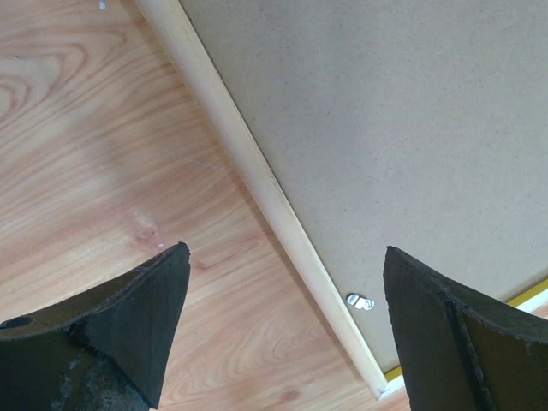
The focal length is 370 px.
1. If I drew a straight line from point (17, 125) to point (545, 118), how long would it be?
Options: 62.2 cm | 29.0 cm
29.0 cm
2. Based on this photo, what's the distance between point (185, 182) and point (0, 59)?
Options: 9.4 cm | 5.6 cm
9.4 cm
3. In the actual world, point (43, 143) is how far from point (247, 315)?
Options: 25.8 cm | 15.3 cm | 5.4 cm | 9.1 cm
15.3 cm
